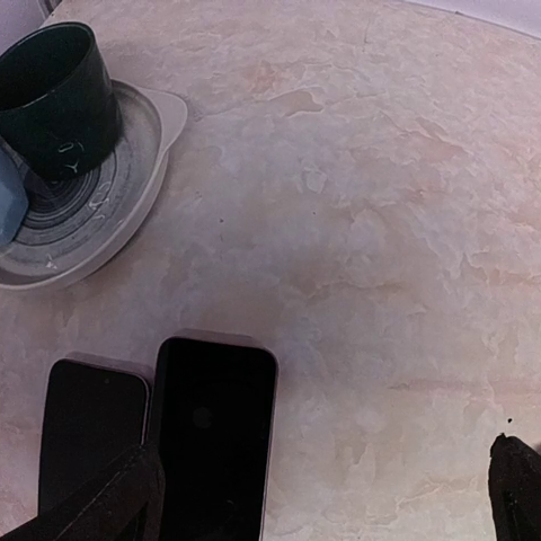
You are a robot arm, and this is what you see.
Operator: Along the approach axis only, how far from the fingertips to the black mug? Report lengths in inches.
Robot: 5.4
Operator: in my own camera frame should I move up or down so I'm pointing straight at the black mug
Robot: up
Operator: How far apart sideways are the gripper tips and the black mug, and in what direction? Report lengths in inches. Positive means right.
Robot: -6.1
